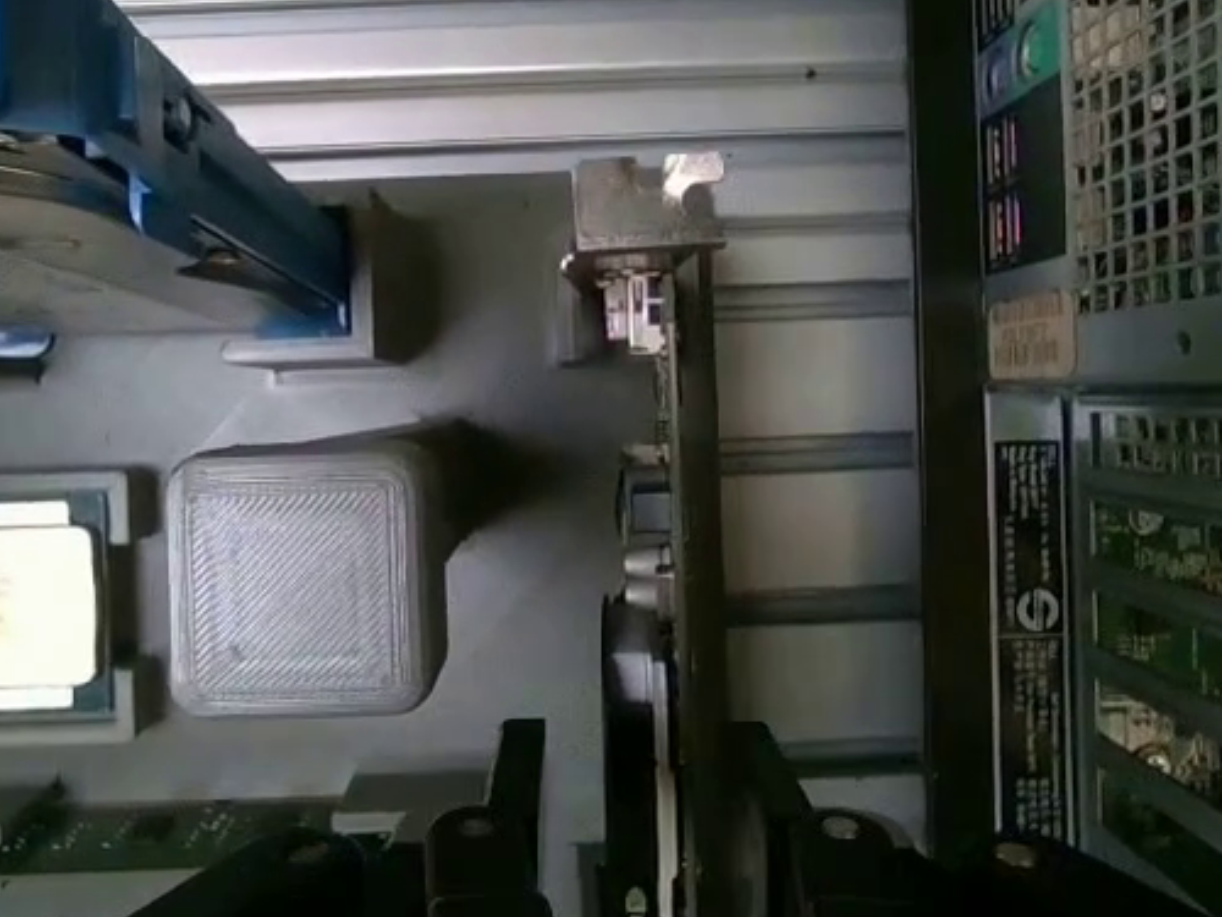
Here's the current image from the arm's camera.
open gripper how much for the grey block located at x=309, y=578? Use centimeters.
Something like 2.9 cm.
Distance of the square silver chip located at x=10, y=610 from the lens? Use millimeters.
It's roughly 222 mm from the lens.
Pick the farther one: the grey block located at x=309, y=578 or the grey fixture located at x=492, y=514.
It would be the grey fixture.
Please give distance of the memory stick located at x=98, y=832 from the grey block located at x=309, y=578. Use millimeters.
Approximately 172 mm.
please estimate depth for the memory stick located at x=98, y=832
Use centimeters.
Somewhere near 22.4 cm.
